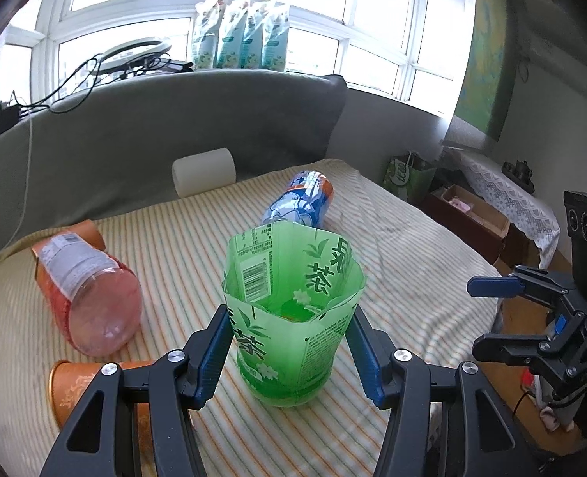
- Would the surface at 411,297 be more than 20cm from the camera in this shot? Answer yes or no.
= Yes
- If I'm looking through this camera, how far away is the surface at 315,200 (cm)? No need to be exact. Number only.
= 26
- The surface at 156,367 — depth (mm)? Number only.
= 64
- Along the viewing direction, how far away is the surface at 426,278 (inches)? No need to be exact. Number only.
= 11
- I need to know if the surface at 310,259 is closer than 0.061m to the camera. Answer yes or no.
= No
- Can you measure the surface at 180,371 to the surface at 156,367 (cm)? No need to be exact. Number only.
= 1
